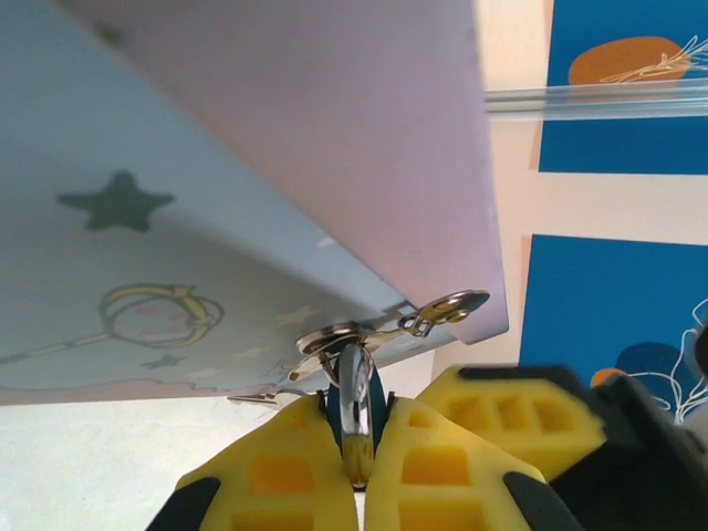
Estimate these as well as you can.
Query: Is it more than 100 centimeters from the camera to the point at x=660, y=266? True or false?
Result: false
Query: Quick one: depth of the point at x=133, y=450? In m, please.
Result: ~0.159 meters
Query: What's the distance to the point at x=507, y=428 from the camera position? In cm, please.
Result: ~11.6 centimeters
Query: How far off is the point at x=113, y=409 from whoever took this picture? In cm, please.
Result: ~14.9 centimeters
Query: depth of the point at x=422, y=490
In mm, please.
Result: ~60 millimeters
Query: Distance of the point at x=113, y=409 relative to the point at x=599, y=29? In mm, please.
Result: ~720 millimeters
